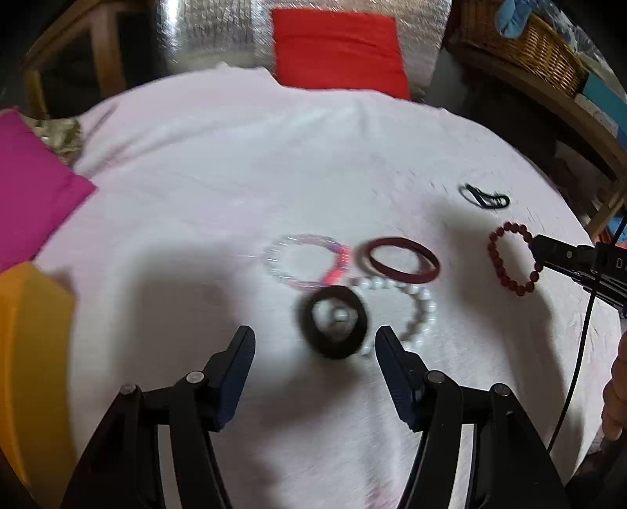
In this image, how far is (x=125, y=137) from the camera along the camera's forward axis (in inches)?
10.75

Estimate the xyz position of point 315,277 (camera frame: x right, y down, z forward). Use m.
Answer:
(0.002, 0.006, 0.163)

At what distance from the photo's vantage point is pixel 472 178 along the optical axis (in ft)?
0.821

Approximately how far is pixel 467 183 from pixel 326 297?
23.8 cm

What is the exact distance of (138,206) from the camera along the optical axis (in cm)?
19.7

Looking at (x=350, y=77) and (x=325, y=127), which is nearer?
(x=325, y=127)

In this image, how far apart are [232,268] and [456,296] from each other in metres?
0.166

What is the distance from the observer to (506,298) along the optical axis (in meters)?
0.156

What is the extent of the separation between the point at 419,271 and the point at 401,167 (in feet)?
0.452

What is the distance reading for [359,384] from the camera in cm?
12.6

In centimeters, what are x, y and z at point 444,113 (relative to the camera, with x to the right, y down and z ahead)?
(32.8, -38.8, 44.2)

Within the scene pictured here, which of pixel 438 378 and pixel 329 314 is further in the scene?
pixel 329 314

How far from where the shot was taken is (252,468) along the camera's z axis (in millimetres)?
93

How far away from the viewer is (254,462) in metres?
0.096

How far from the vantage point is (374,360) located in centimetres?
13.4

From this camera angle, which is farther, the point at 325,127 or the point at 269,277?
the point at 325,127

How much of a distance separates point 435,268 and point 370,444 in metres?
0.129

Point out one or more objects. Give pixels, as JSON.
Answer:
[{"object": "dark hair band", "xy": [334, 322]}]
